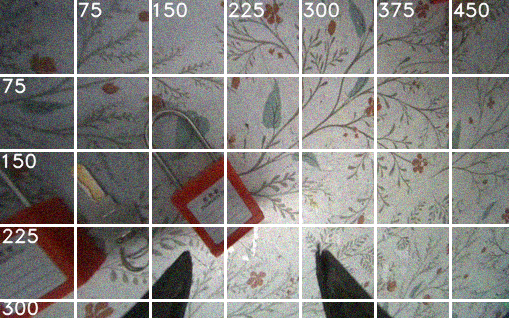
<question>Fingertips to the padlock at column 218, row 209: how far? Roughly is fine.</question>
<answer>Straight-line range from the fingertips to the padlock at column 218, row 209: 3cm.</answer>
